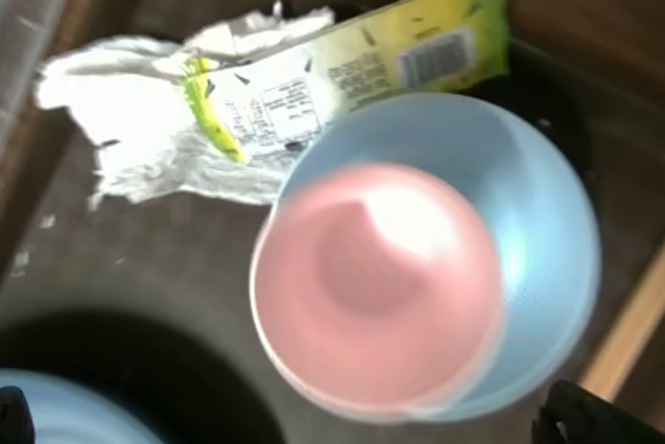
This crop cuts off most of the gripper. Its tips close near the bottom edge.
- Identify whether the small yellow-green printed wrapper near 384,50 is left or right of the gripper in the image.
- My answer: right.
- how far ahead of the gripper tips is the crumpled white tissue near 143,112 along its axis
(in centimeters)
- I'd say 17.1 centimeters.
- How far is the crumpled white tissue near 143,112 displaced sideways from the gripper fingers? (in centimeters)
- It's 5.9 centimeters to the left.
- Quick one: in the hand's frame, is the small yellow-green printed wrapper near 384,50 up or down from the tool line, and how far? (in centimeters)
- The gripper should go 4.4 centimeters up.
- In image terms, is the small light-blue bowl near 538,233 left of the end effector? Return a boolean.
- False
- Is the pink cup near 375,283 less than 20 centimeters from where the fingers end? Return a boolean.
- True
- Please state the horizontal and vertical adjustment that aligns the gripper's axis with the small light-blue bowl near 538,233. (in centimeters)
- You'd move 10.5 centimeters to the right and 2.3 centimeters down.
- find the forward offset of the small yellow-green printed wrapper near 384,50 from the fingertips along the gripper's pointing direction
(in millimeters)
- Something like 158 millimeters.
